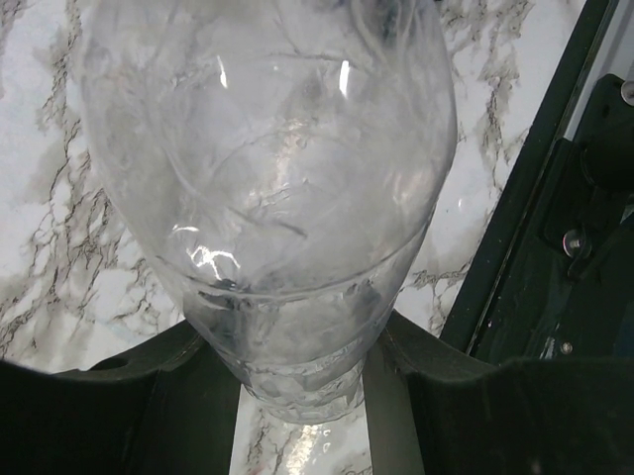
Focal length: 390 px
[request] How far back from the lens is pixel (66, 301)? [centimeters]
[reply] Approximately 29.7 cm
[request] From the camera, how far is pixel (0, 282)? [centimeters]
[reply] Approximately 29.2 cm
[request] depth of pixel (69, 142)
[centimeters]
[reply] Approximately 31.5 cm
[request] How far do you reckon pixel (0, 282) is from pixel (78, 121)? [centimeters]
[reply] Approximately 14.0 cm
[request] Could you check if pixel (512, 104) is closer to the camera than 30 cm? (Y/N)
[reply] N
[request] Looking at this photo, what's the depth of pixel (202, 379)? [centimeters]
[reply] Approximately 8.8 cm
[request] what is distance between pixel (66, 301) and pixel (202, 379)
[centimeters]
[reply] Approximately 26.9 cm
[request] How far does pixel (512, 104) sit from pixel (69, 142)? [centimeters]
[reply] Approximately 40.8 cm
